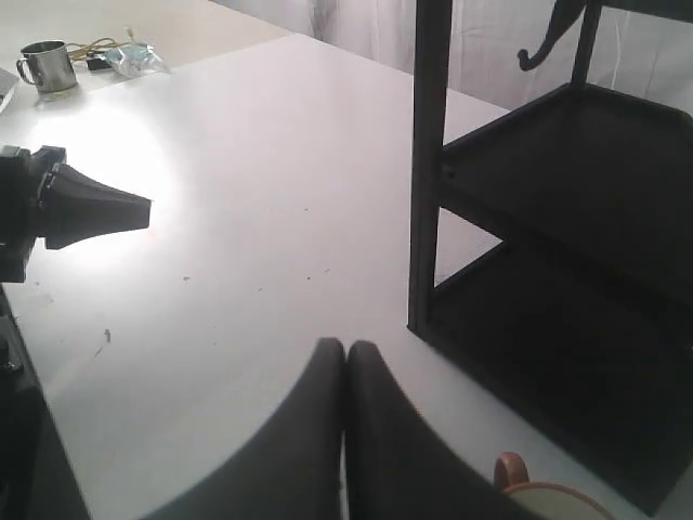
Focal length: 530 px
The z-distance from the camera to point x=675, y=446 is thirty-nine centimetres.
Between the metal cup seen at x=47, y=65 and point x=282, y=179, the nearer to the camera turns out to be point x=282, y=179.
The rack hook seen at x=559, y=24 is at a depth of twenty-eight centimetres.
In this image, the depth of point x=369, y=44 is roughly one hundred twenty-five centimetres.
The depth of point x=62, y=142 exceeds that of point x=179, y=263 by twenty-nine centimetres.
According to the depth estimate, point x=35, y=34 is one hundred forty-eight centimetres from the camera.
